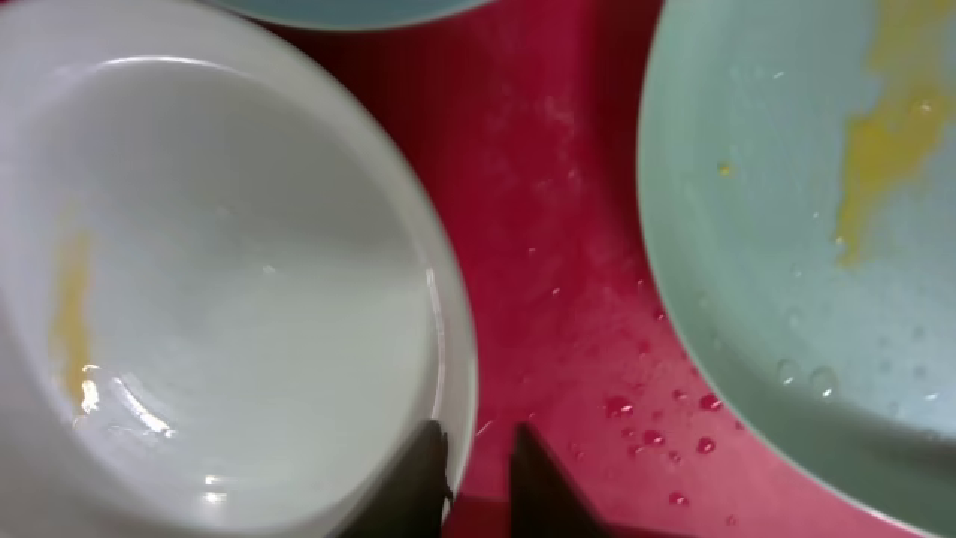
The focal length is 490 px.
What's the along-axis gap between the gripper tips and the mint green plate at (x=822, y=341)?
a. 0.032 m
b. 0.069 m
c. 0.047 m
d. 0.100 m
a
What's the along-axis gap between the gripper tips and the white plate at (x=271, y=308)?
a. 0.032 m
b. 0.061 m
c. 0.116 m
d. 0.017 m
b
If I want the fingers aimed exactly at the mint green plate at (x=822, y=341), how do I shift them without going forward?
a. right 0.089 m and up 0.003 m
b. left 0.089 m and up 0.003 m
a
lateral offset of the white plate at (x=271, y=308) from the gripper fingers?
a. right 0.064 m
b. left 0.064 m
b
